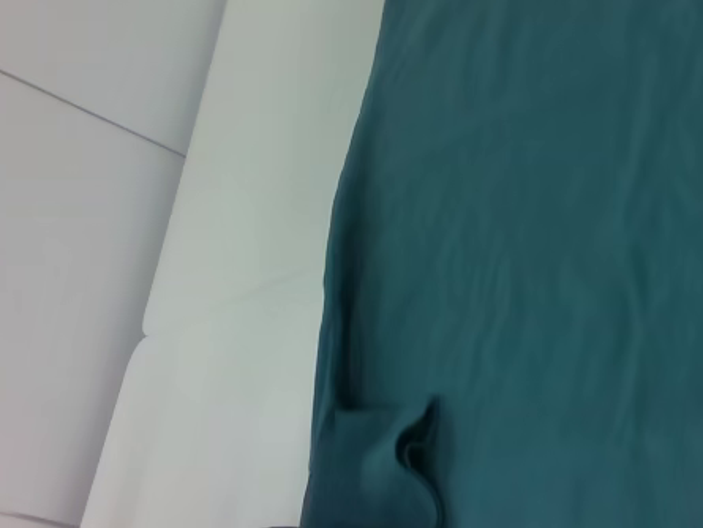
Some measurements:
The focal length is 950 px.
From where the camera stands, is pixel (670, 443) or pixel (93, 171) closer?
pixel (670, 443)
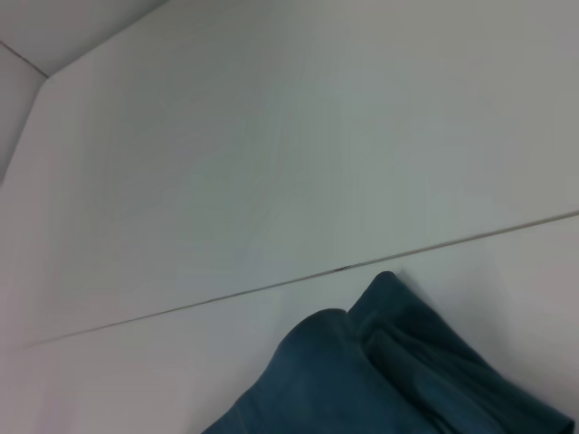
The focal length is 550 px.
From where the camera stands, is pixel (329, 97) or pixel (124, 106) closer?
pixel (329, 97)
